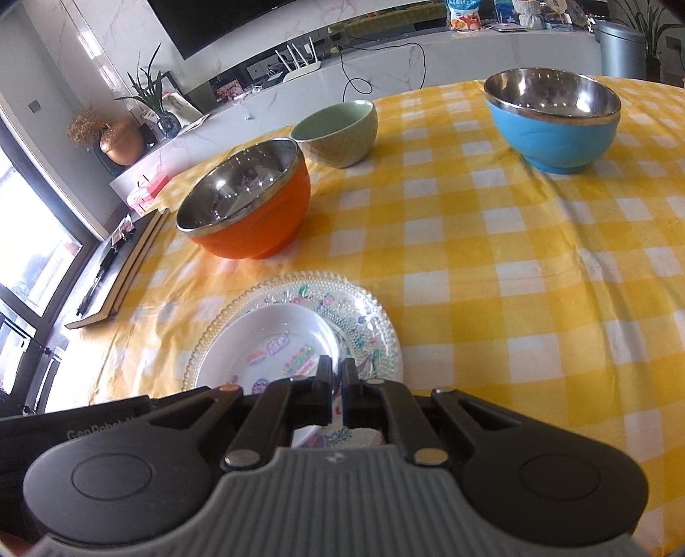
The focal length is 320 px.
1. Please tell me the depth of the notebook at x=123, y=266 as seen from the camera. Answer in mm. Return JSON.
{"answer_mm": 369}
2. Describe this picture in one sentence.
A black robot gripper is closed on a small white dish resting on a clear patterned plate, on a table with a yellow and white checked cloth and several bowls.
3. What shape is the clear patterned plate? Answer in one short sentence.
The plate is round.
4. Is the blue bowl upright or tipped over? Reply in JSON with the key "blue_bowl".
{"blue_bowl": "upright"}
